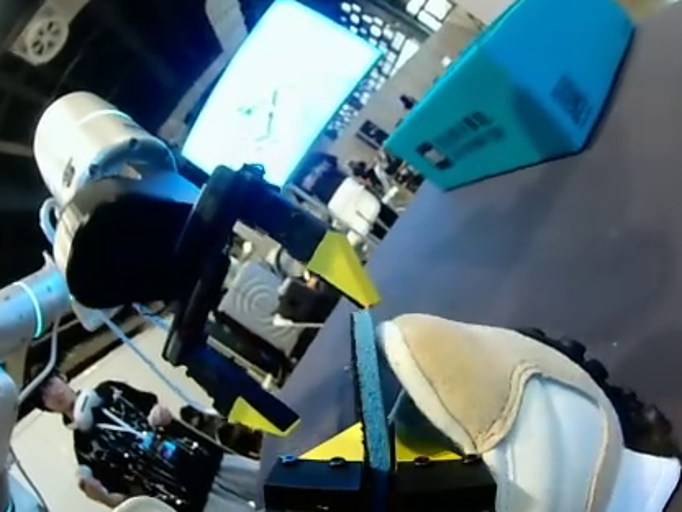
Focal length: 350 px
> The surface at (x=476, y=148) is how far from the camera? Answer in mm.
406 mm
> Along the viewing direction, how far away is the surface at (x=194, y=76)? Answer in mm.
5040 mm
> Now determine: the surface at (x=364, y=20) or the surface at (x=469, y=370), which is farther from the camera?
The surface at (x=364, y=20)
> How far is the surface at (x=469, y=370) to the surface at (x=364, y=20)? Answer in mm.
7334 mm
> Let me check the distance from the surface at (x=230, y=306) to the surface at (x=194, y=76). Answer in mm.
4364 mm
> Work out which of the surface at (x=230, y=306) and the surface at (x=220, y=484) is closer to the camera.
The surface at (x=220, y=484)
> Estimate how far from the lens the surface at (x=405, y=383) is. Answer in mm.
79 mm
